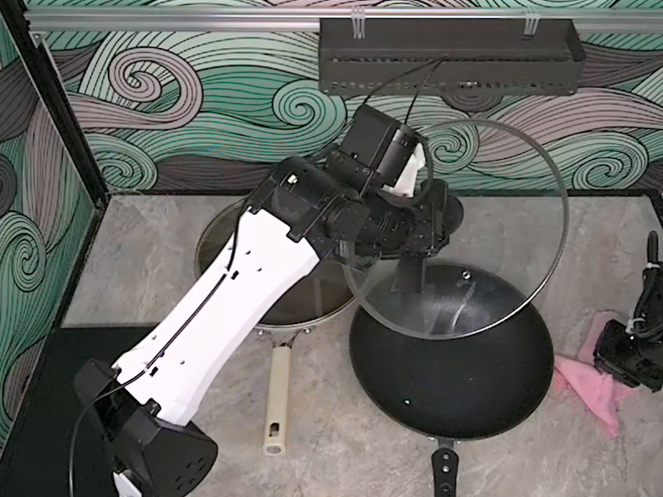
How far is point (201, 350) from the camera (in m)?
0.470
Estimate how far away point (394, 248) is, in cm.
63.8
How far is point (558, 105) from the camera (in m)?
1.128
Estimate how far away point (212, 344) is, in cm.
47.8
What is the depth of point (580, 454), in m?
0.889
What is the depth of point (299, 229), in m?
0.491
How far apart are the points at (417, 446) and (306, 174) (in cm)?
54.2
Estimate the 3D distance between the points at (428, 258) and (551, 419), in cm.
43.7
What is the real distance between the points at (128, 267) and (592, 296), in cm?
85.0
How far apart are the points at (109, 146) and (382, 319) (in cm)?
72.9
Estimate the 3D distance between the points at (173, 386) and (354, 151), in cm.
25.4
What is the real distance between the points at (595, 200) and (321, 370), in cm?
66.8
